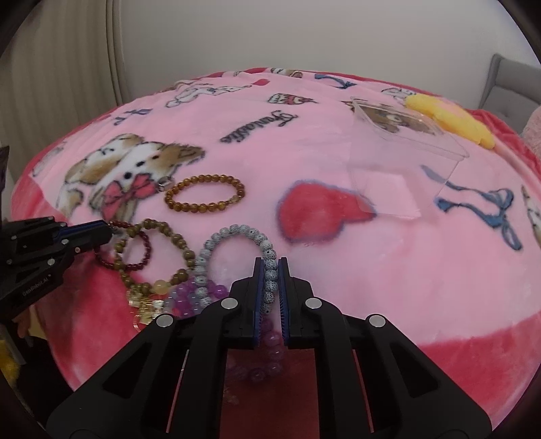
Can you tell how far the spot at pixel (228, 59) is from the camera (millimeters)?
I'd say 1120mm.
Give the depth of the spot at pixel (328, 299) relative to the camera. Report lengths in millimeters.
Around 112mm.
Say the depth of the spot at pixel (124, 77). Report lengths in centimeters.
Depth: 132.4cm.
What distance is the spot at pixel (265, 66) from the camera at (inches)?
Its depth is about 43.2in.
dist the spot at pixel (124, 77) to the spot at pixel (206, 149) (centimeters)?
Roughly 213.5cm in a straight line.
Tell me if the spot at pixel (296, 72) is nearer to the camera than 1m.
Yes.
